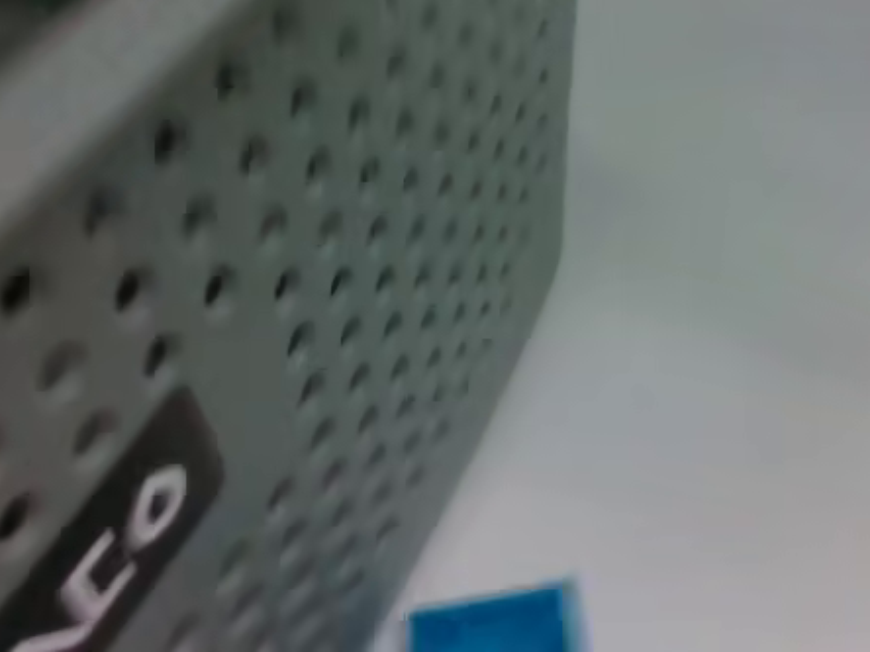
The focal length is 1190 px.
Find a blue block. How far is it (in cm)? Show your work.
Pixel: (494, 625)
Edge pixels: (408, 614), (580, 614)
Size in the image = 580 - 408 = 172 px
True size ≈ 3.3 cm
Distance from the camera = focal length · true size / size in the image = 1190 · 3.3 / 172 = 22.8 cm
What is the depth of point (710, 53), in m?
0.351
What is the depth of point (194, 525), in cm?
14.1
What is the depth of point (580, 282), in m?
0.291
